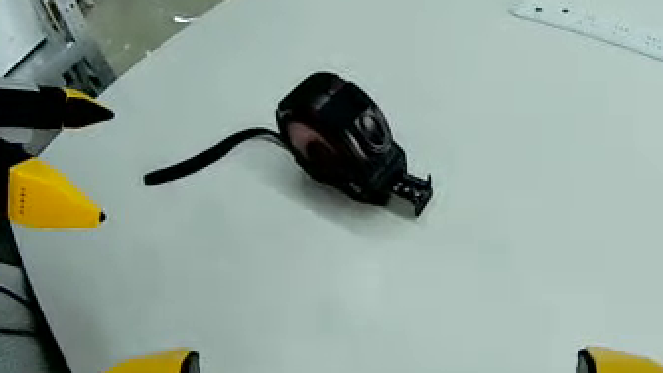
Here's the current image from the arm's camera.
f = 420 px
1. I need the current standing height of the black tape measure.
8.4 centimeters
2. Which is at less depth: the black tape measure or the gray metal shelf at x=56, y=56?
The black tape measure
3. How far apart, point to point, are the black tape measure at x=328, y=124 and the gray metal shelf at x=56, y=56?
93.1 centimeters
